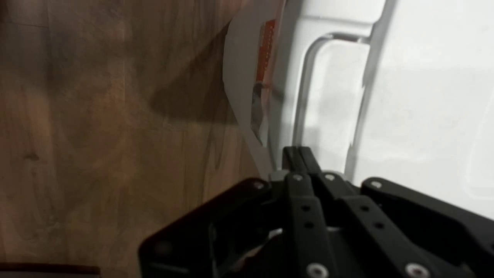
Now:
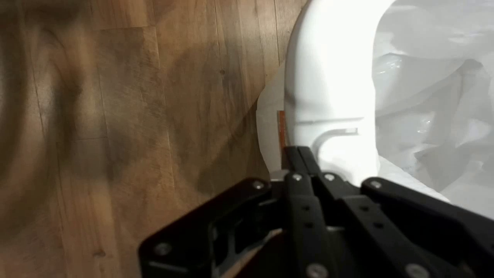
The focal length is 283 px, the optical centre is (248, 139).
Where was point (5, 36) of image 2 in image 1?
out of view
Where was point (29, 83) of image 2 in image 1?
out of view
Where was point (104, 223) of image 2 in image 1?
[39, 125]
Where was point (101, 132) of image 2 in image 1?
[41, 19]
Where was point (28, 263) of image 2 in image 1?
out of view
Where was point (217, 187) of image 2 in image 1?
[171, 109]
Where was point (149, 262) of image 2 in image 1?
on the gripper
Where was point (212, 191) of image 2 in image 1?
[166, 112]
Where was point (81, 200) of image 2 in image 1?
[11, 96]
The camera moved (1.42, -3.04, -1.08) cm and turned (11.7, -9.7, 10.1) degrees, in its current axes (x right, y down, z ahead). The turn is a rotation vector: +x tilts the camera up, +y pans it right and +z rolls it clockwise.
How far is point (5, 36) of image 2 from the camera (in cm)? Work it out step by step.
Match in image 1: out of view, so can't triangulate
Estimated depth ≈ 67.8 cm
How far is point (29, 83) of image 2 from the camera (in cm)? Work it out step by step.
Match in image 1: out of view, so can't triangulate
Estimated depth ≈ 69.2 cm
